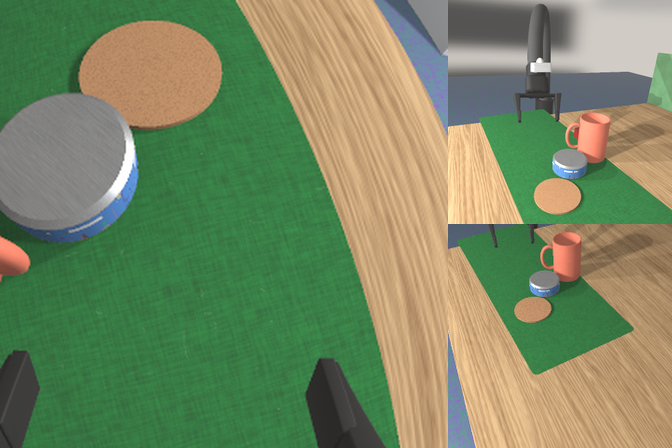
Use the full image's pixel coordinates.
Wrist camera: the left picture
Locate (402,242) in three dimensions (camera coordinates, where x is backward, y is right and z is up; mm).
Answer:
(-247, 119, -9)

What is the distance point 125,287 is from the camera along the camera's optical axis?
0.215 metres

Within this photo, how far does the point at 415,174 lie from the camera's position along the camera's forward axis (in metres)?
0.264

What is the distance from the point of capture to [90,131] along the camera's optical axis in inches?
7.98

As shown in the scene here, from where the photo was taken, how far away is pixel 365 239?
243mm

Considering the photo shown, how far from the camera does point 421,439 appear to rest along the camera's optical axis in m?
0.211

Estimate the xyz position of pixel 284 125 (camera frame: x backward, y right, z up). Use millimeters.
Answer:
(-259, 41, 66)

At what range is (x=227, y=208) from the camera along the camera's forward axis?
236mm

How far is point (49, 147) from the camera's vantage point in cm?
19.7

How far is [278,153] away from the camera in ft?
0.827
